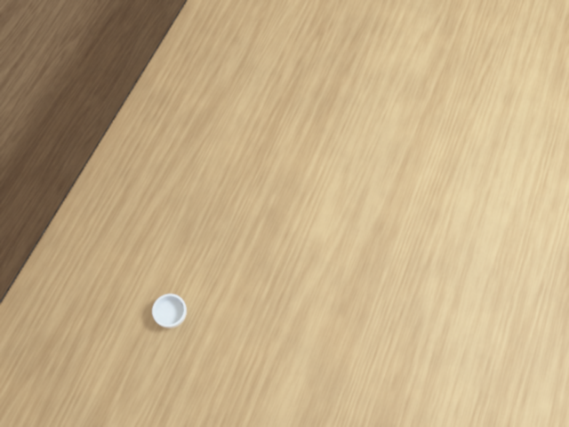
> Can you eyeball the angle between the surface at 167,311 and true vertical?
90 deg.
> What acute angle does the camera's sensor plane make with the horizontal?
23 deg.
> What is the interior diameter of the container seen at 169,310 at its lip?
3 cm.
